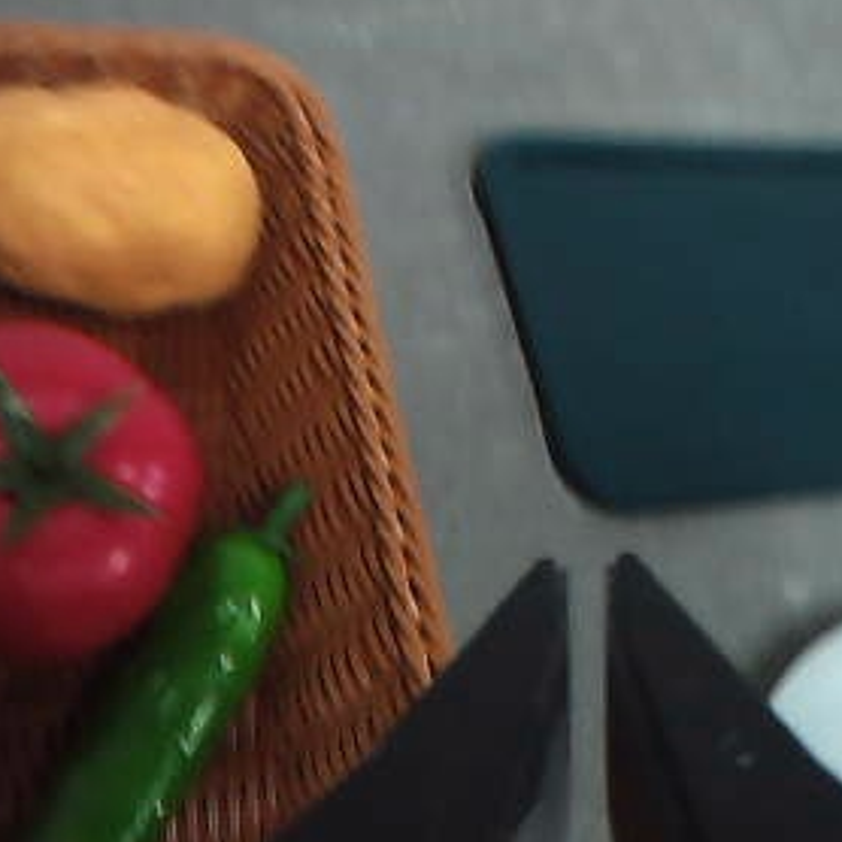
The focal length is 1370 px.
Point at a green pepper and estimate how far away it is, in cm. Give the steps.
Pixel: (186, 676)
Opposite edges: (95, 714), (196, 775)
Apparent size = sqrt((196 - 95)^2 + (775 - 714)^2) = 118 px
Actual size: about 2.8 cm
Distance = focal length * actual size / apparent size = 1370 * 2.8 / 118 = 32.5 cm
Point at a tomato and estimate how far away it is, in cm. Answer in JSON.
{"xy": [25, 470], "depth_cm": 31.3}
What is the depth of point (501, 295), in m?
0.496
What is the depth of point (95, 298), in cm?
39.0
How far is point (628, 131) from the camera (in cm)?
57.1
